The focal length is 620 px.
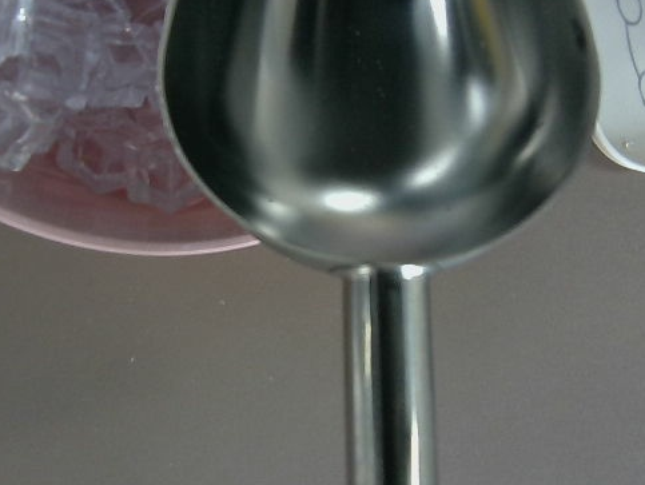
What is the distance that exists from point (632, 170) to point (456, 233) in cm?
21.1

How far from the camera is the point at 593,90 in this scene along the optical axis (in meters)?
0.136

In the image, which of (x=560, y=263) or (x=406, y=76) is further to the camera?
(x=560, y=263)

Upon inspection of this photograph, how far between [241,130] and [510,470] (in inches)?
9.17

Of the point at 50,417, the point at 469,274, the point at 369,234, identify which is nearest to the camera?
the point at 369,234

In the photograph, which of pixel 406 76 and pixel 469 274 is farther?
pixel 469 274

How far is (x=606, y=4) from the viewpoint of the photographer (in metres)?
0.281

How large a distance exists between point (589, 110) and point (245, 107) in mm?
75

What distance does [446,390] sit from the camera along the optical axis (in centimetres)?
28.2

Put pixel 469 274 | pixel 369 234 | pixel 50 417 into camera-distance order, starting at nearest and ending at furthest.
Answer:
pixel 369 234 → pixel 50 417 → pixel 469 274

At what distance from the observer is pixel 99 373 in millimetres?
259

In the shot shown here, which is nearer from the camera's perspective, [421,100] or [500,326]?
[421,100]

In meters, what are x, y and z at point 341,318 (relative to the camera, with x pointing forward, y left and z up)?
(0.273, -0.008, -0.033)

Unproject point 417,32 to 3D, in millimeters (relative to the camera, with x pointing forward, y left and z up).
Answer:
(125, -19, 43)

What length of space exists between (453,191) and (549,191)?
2.2 cm

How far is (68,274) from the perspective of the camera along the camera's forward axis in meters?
0.254

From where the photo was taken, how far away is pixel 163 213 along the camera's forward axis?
0.201 m

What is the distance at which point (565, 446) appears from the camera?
29.3 centimetres

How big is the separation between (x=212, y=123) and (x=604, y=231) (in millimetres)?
225

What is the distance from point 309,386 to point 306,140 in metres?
0.171

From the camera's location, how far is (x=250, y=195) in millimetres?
123

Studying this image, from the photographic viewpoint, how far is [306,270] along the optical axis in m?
0.268

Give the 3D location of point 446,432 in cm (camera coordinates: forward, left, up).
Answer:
(28.4, -5.6, -8.6)
